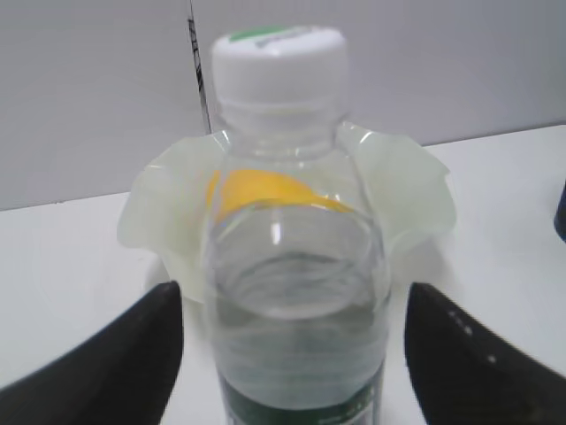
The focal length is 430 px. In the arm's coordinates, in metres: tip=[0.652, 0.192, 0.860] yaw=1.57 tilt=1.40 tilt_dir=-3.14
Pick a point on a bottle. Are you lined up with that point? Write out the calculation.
Bottle: at (278, 307)
Where the gripper would land, going straight down: (292, 326)
Gap right in the picture ≈ -0.004 m
Gap up in the picture ≈ -0.004 m
Picture right, in the arm's axes = (cos(yaw), sin(yaw)) = (cos(1.57), sin(1.57)) = (0.001, 1.000)
Picture up, in the arm's axes = (-sin(yaw), cos(yaw)) = (-1.000, 0.001)
Move = gap right × picture right + gap up × picture up = -0.004 × (0.001, 1.000) + (-0.004) × (-1.000, 0.001) = (0.004, -0.004) m
Target = tip + move = (0.652, 0.192) + (0.004, -0.004) = (0.656, 0.188) m
Distance to move = √(0.004² + (-0.004)²) = 0.006 m
Lined up (within 0.02 m)? 0.006 < 0.02, so yes
